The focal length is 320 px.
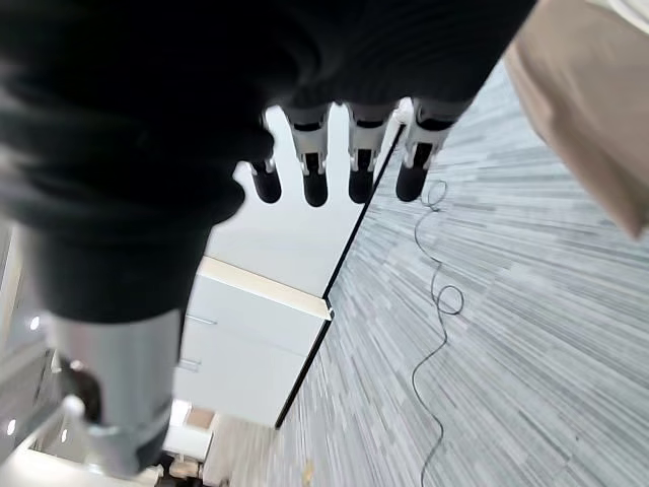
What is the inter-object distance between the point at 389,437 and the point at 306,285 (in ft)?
4.694

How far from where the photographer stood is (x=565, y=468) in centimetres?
60.4

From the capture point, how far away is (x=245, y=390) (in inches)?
87.94

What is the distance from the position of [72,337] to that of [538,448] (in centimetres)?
88.5

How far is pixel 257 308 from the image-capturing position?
2123 mm

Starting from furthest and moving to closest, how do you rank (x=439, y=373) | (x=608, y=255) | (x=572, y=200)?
(x=439, y=373)
(x=572, y=200)
(x=608, y=255)

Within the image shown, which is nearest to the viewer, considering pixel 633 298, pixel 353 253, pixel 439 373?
pixel 633 298

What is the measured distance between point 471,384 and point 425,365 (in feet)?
0.714

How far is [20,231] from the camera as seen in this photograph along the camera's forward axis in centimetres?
5.4

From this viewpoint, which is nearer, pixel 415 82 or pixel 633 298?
pixel 415 82

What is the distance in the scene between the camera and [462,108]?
102 millimetres

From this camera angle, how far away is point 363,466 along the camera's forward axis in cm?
121.7

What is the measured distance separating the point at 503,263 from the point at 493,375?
328 mm

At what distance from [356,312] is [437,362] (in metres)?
0.803

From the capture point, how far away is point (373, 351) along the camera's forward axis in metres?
1.484

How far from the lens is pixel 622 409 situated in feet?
1.818

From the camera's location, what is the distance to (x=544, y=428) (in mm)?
671

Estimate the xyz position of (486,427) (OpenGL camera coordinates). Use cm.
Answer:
(44.2, -42.2, -80.3)

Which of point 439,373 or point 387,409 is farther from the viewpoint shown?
point 387,409

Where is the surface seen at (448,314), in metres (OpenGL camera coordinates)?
(0.476, -0.188, -1.096)

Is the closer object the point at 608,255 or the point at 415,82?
the point at 415,82

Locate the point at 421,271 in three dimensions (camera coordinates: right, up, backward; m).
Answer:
(0.477, -0.053, -1.362)

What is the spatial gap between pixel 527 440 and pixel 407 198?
31.08 inches
